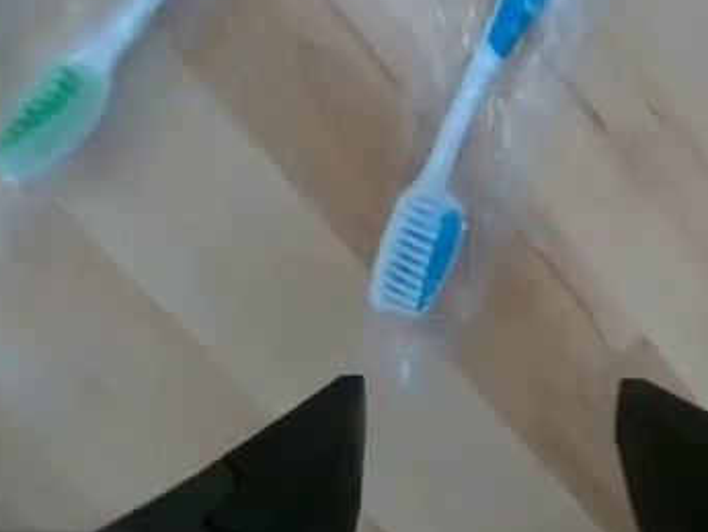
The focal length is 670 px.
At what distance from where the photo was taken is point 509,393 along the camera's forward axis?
16.9 cm

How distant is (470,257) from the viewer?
0.16m

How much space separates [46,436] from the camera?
0.17 meters

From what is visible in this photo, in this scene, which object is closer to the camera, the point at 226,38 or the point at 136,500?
the point at 226,38

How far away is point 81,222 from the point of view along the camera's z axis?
161mm

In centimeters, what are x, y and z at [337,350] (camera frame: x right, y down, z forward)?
(-0.4, 2.1, 16.8)

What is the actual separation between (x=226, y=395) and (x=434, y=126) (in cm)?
8.4

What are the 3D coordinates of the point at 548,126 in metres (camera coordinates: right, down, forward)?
(0.047, -0.034, 0.157)

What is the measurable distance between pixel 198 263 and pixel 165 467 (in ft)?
0.18

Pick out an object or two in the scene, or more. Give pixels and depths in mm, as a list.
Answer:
- wrapped blue toothbrush (483, 116): 157 mm

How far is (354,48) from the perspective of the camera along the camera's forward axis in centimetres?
15.5

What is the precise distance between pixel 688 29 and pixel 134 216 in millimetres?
139

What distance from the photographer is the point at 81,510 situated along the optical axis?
6.91 inches

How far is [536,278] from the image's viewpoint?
16.3 cm

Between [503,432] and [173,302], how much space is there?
90mm

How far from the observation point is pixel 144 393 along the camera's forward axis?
0.558 feet
